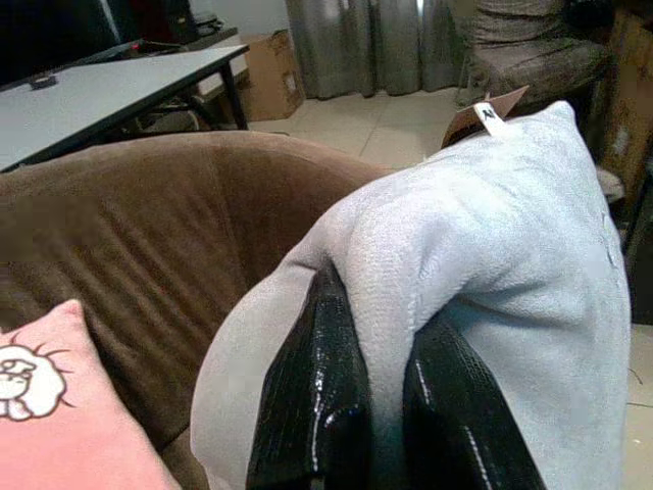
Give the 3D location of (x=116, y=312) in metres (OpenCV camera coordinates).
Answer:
(-0.269, 0.084, 0.522)

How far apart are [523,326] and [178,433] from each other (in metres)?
0.598

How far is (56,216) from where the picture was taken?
51.3 cm

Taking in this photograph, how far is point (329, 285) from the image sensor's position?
77mm

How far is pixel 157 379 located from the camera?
1.826 feet

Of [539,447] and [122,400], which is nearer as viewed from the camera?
[539,447]

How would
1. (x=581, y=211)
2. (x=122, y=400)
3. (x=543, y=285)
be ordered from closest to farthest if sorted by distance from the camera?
1. (x=543, y=285)
2. (x=581, y=211)
3. (x=122, y=400)

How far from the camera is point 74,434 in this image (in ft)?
1.229

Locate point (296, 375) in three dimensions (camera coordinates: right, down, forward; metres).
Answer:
(-0.005, 0.019, 0.062)

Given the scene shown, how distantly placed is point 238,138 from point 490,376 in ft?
1.988

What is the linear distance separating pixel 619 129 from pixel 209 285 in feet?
4.234

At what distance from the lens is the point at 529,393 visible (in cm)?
10.4

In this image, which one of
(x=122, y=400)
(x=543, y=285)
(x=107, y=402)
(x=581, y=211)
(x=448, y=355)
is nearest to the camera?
(x=448, y=355)

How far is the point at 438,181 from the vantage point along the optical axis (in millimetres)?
104

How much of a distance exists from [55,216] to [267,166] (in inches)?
10.83

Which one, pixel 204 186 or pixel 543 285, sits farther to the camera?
pixel 204 186

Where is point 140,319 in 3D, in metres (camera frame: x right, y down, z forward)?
(-0.247, 0.095, 0.539)

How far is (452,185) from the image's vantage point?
9.9cm

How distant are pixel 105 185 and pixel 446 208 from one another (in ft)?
1.871

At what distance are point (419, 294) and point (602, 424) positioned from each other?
0.295ft

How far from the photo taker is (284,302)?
4.86 inches

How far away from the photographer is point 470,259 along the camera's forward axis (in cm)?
7.8

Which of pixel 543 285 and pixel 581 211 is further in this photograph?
pixel 581 211
